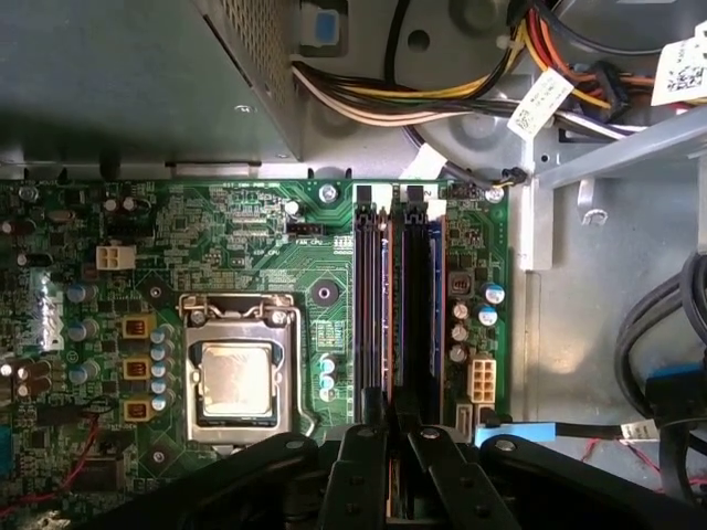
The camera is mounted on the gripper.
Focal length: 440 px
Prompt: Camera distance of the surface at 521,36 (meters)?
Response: 0.164m

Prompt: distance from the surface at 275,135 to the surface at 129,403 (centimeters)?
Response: 13.1cm

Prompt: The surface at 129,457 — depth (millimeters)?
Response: 197mm

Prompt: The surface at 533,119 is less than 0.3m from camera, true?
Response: yes

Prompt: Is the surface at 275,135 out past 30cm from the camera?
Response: no

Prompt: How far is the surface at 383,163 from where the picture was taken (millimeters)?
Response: 199mm

